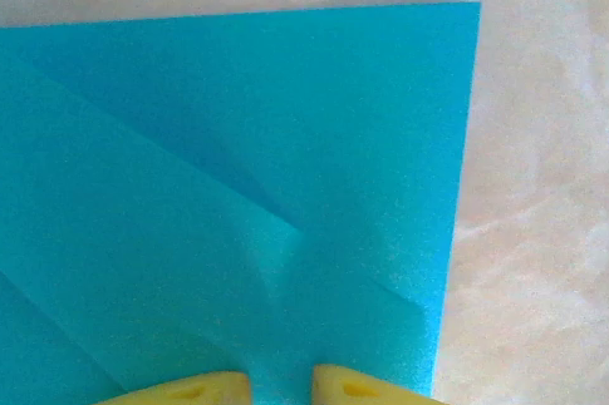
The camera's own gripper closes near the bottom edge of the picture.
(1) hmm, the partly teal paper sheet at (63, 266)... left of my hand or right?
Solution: Left
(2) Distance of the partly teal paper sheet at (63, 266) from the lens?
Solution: 6.9 cm
